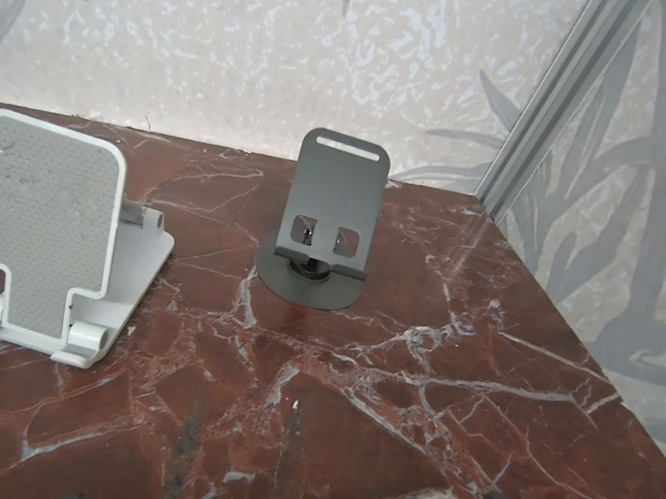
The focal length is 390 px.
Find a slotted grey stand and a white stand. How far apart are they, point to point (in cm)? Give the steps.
Slotted grey stand: pixel (338, 198), depth ≈ 24.6 cm
White stand: pixel (53, 228), depth ≈ 17.9 cm
Difference across the image ≈ 14.4 cm
Depth difference = 24.6 − 17.9 = 6.7 cm
Total distance = √(difference across the image² + depth difference²) = √(14.4² + 6.7²) = 15.9 cm
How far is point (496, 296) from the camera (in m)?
0.33
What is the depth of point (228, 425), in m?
0.20
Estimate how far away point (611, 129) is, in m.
0.37
